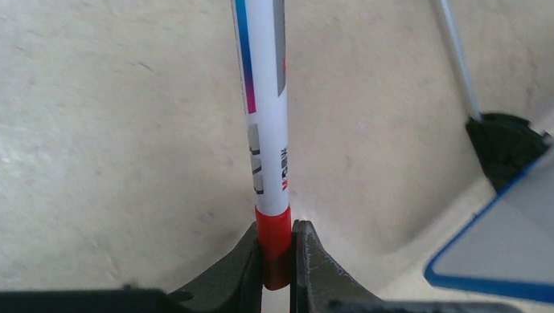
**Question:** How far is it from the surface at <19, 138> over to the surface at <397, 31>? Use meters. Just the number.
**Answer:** 0.179

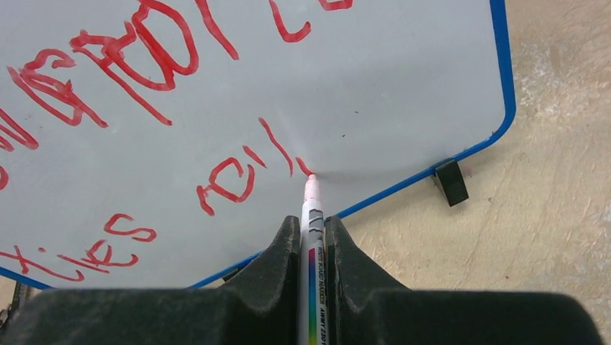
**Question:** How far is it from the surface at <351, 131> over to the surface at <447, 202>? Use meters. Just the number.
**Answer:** 0.083

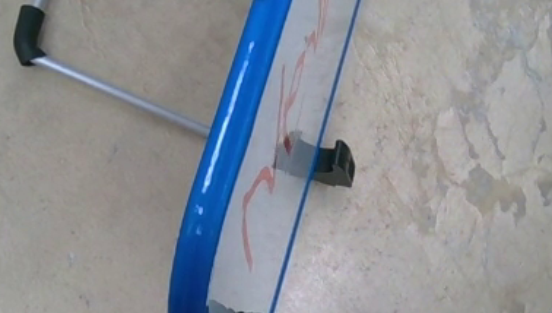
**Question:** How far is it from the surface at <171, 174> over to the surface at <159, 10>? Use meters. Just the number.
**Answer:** 0.082

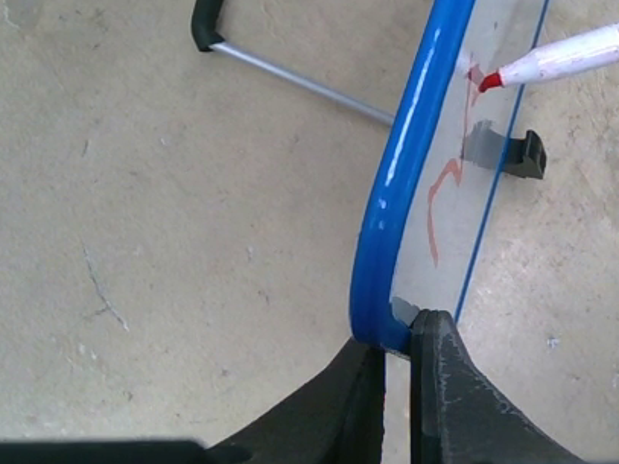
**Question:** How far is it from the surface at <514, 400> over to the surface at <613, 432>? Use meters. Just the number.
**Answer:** 0.060

